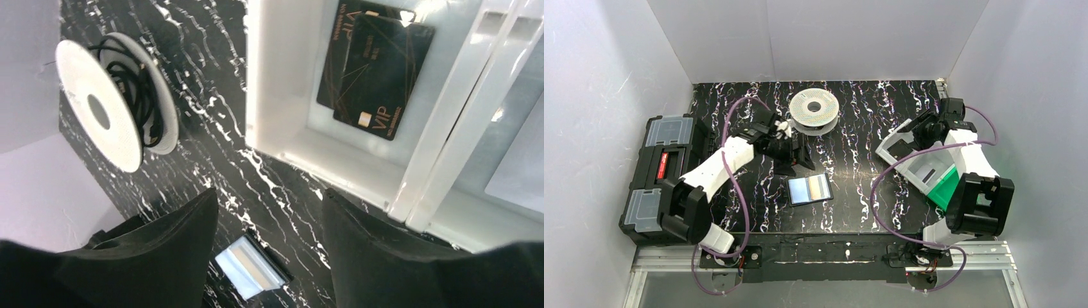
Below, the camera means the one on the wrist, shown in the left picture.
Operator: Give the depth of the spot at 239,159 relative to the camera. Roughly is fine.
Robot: 36 centimeters.
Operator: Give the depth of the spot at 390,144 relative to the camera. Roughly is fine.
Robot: 22 centimeters.
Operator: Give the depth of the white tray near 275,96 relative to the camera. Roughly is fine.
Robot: 20 centimeters.
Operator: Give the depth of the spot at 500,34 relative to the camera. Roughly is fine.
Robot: 10 centimeters.
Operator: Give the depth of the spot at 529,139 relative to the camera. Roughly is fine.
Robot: 17 centimeters.
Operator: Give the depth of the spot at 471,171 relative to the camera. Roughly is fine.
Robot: 20 centimeters.
